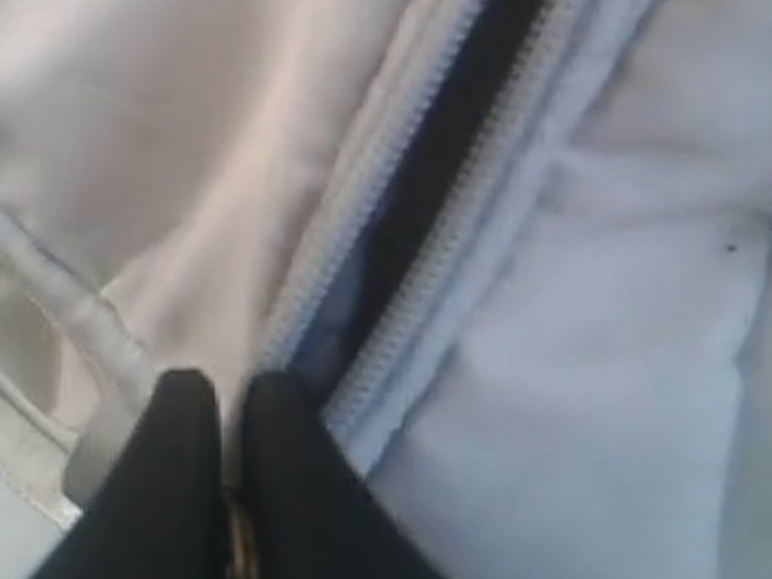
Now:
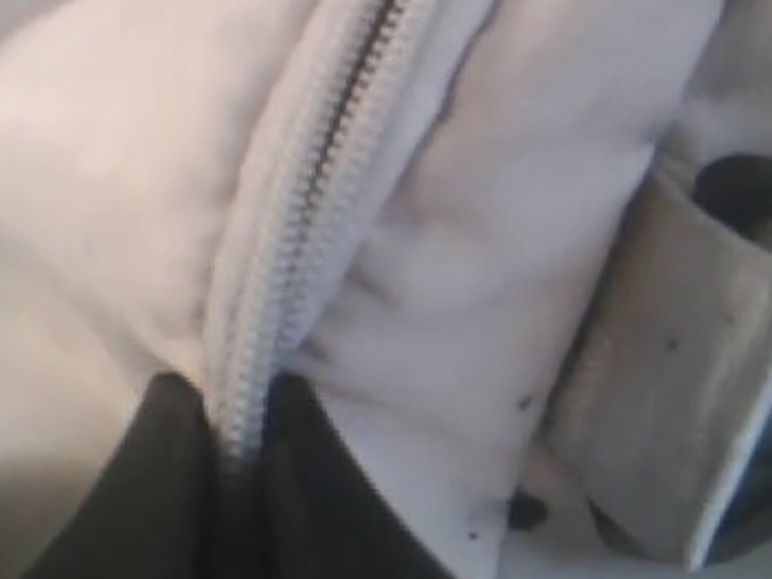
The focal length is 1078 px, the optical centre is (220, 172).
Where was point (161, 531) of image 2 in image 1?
on the gripper
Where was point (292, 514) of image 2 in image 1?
on the gripper
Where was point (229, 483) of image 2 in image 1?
on the gripper
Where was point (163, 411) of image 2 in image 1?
on the gripper
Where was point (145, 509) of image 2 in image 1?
on the gripper
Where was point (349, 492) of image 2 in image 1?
on the gripper
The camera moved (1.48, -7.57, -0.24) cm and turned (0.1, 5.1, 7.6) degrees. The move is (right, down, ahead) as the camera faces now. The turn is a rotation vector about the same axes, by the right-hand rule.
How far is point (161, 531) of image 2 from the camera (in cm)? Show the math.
Same point in image 1: it moves with the camera, so can't triangulate
Estimated depth ≈ 8.4 cm
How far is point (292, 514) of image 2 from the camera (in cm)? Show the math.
Same point in image 1: it moves with the camera, so can't triangulate
Estimated depth ≈ 8.7 cm
